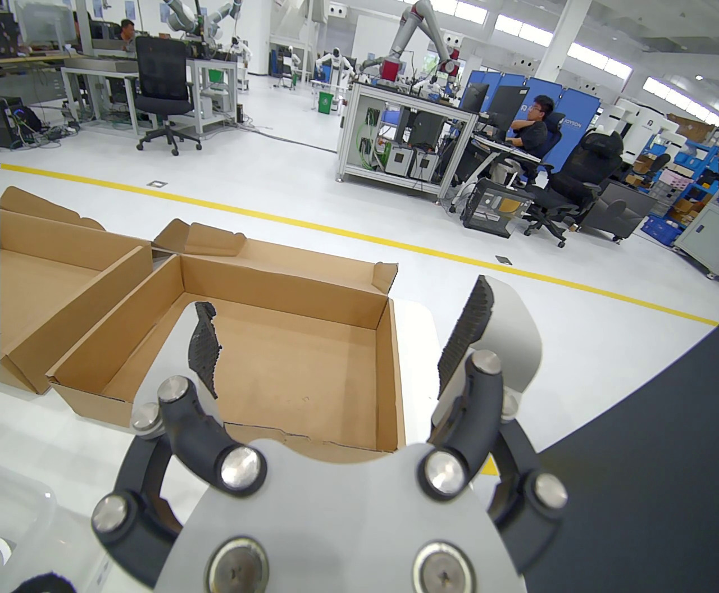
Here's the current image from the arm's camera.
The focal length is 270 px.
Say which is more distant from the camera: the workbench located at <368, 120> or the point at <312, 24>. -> The point at <312, 24>
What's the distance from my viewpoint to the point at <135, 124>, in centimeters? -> 268 centimeters
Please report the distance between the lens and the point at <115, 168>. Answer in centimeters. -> 217 centimeters
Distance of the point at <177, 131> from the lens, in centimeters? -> 268 centimeters
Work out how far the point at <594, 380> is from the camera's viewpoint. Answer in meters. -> 1.36 meters
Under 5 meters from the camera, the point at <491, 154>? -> Yes
